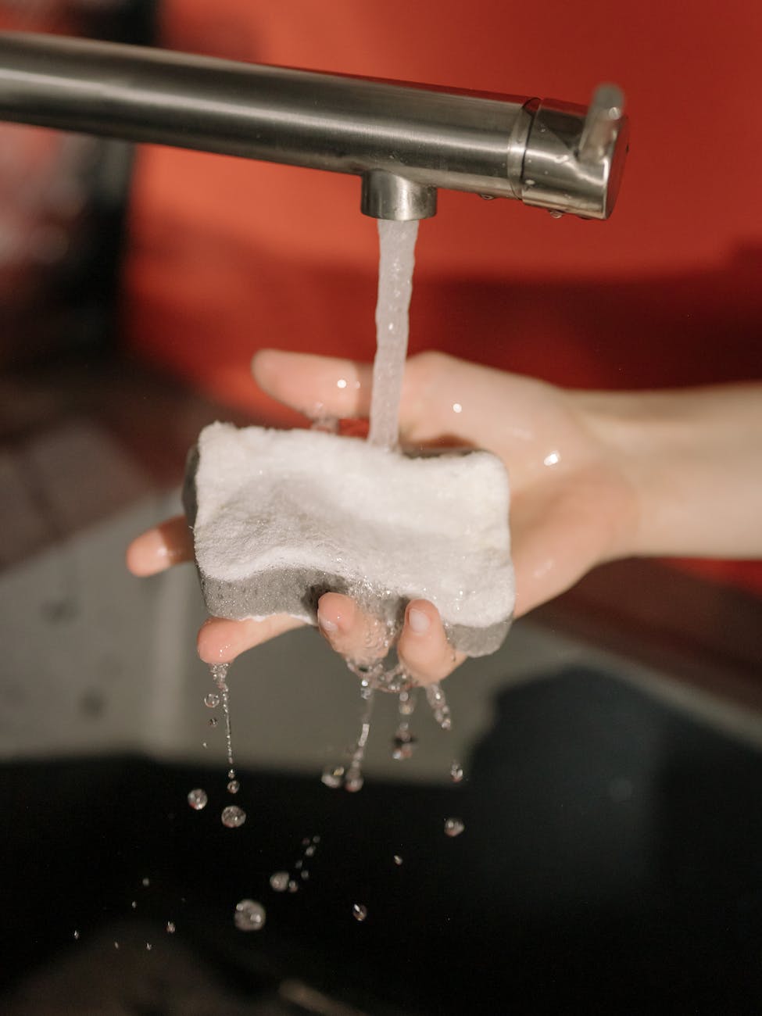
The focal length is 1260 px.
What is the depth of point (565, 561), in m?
0.479
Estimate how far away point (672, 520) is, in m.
0.543
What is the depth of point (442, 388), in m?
0.502
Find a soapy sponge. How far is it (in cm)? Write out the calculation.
Pixel: (348, 531)
Edge pixels: (184, 500), (510, 561)
Apparent size = sqrt((510 - 184)**2 + (561 - 500)**2) = 332 px
Actual size ~ 11.5 cm
Distance from the camera = focal length * actual size / apparent size = 1260 * 11.5 / 332 = 43.6 cm
